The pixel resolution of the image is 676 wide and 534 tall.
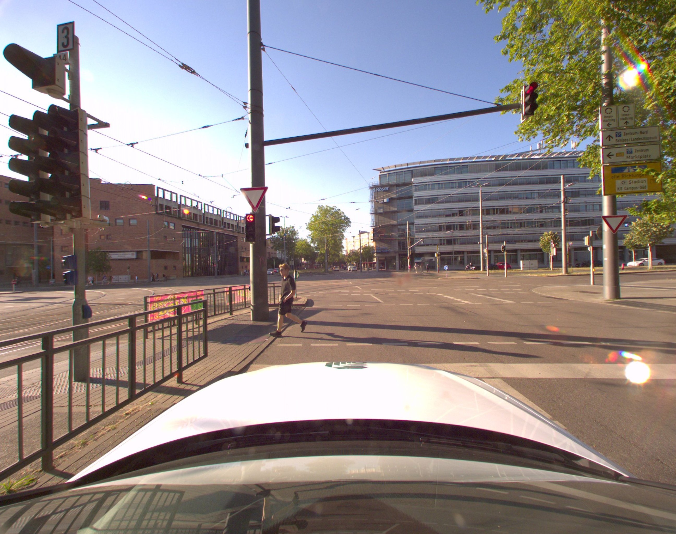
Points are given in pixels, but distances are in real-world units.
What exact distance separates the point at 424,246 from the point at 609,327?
55.4m

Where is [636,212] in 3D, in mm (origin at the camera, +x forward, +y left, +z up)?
(11659, -13543, 2403)

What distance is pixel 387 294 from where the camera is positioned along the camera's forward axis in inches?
536

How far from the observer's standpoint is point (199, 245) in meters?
64.6

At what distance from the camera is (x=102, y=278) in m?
42.8

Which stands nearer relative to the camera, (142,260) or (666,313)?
(666,313)

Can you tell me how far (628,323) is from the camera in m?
6.43

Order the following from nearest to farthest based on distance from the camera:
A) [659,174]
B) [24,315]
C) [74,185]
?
[74,185] < [659,174] < [24,315]

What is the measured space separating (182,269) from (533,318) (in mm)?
69878

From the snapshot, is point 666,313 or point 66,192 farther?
point 666,313

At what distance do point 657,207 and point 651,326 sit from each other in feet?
26.0

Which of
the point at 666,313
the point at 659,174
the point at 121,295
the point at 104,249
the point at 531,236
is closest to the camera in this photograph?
the point at 666,313

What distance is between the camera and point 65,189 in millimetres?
3181

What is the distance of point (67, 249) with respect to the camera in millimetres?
54486

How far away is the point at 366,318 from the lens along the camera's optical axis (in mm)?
7510

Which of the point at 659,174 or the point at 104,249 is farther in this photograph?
the point at 104,249

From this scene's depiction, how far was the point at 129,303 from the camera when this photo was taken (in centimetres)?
1375

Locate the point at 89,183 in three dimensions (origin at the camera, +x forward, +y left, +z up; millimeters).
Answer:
(3204, 3214, 1025)

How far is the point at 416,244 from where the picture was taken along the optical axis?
60111 millimetres

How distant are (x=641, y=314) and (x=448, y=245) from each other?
54007 mm

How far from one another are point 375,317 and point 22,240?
262 ft

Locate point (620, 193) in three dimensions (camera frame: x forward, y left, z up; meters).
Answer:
(10.04, -11.01, 2.84)

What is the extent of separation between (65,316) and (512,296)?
19087mm
